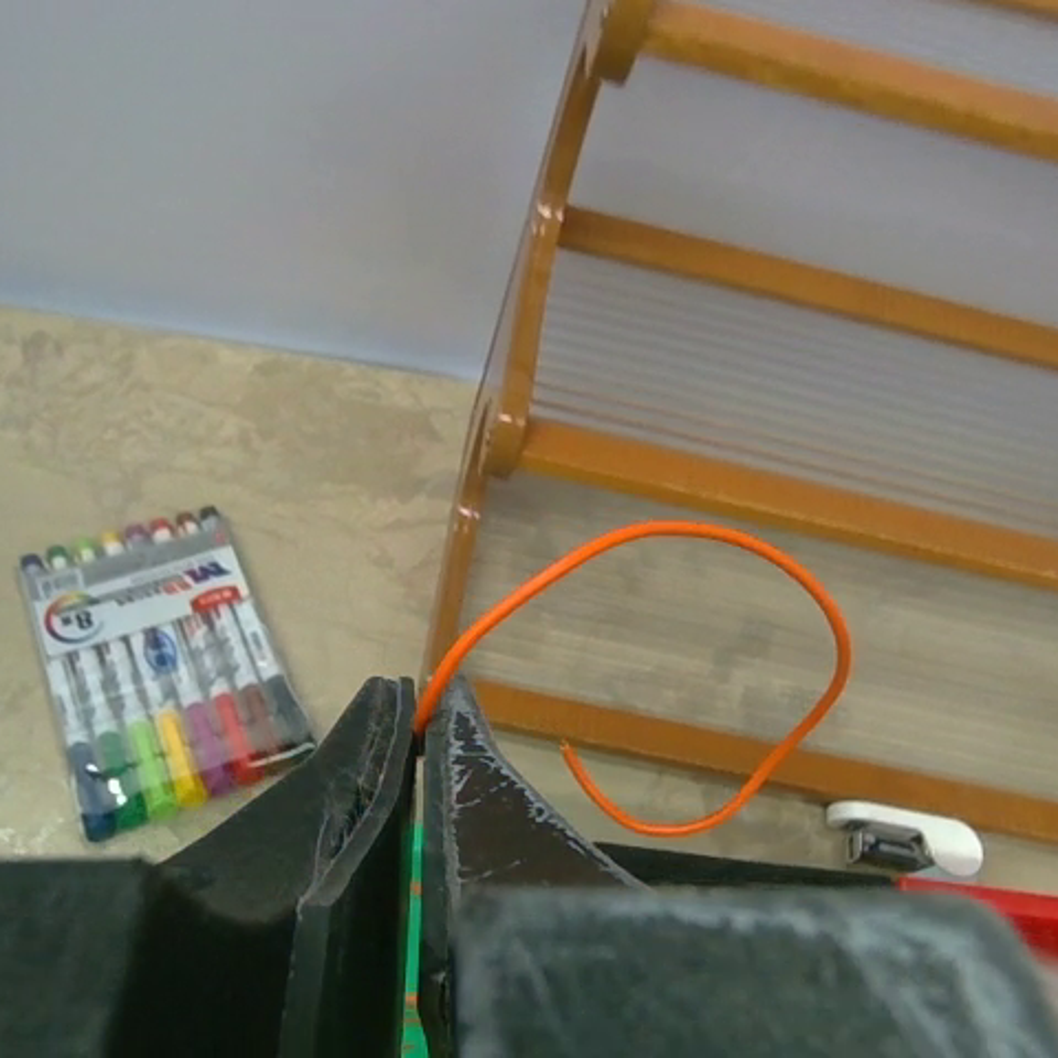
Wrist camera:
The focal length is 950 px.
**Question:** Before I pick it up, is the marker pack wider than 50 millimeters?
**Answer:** Yep.

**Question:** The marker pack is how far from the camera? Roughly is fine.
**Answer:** 422 millimeters.

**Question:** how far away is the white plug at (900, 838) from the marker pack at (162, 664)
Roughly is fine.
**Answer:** 345 millimeters.

